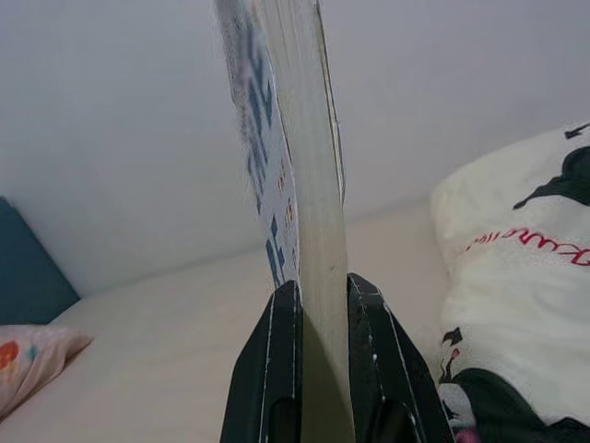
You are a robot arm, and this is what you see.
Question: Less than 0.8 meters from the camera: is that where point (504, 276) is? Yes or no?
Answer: Yes

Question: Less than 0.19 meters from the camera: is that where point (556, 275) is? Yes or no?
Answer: No

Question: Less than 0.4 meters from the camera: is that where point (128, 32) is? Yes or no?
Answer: No

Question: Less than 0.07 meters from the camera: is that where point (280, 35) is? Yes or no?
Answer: No

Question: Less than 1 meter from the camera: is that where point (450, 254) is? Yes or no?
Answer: Yes

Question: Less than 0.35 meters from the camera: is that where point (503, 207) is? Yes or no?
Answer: No

